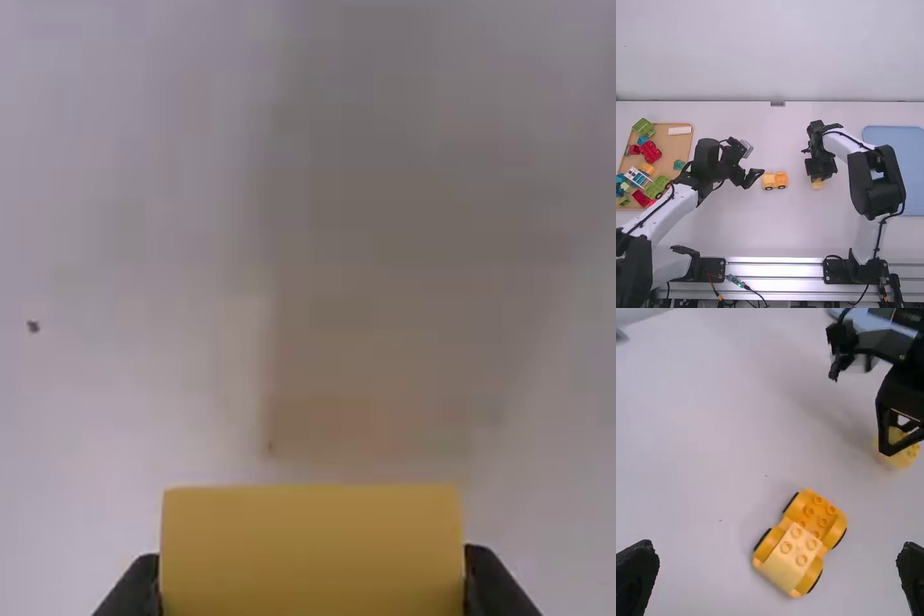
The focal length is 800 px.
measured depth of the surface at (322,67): 9.1 cm
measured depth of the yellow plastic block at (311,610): 8.1 cm
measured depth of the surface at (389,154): 9.6 cm
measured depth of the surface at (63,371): 11.8 cm
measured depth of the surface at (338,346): 11.3 cm
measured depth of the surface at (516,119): 9.3 cm
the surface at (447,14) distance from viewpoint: 8.7 cm
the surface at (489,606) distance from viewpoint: 7.6 cm
